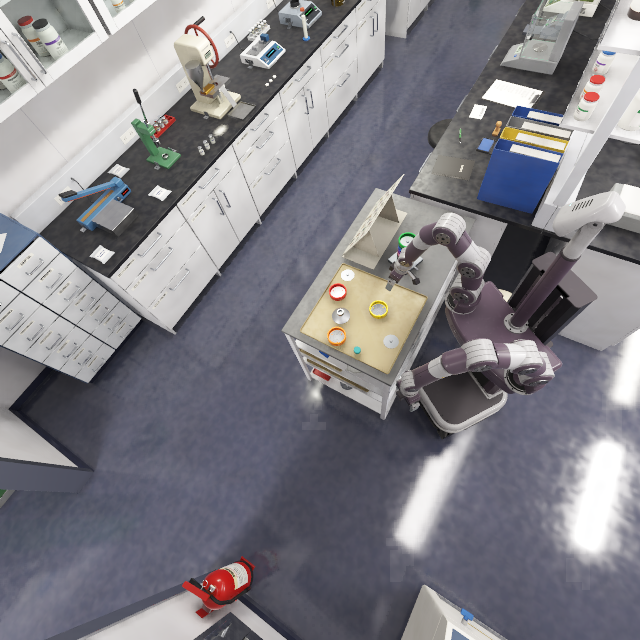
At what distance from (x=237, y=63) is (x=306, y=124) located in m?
0.686

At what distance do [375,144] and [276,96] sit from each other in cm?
116.9

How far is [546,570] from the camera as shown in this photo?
1.917m

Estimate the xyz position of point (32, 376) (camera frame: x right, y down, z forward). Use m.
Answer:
(-2.115, 0.416, 2.710)

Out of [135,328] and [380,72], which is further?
[380,72]

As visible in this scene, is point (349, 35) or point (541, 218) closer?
point (541, 218)

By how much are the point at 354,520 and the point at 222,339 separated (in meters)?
1.519

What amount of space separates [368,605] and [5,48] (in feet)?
10.449

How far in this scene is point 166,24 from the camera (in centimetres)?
251.2

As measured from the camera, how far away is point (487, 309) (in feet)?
4.940

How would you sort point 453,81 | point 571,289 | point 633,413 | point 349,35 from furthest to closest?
point 453,81
point 349,35
point 633,413
point 571,289

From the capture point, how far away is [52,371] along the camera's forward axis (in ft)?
9.262

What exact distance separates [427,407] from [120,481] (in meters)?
2.019

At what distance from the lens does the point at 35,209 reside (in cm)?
222.5

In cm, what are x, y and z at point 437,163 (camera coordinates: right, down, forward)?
(67.9, -90.4, 212.8)

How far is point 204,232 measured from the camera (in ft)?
8.633

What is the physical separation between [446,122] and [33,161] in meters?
2.722

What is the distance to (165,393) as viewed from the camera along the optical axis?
8.637 ft

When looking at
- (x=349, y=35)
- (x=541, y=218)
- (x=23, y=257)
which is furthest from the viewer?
(x=349, y=35)

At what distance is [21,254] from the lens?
194.0cm

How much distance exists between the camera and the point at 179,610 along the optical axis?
1.550 metres

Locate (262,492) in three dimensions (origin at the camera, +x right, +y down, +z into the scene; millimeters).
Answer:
(-353, 1058, 2258)

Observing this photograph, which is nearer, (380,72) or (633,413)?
(633,413)
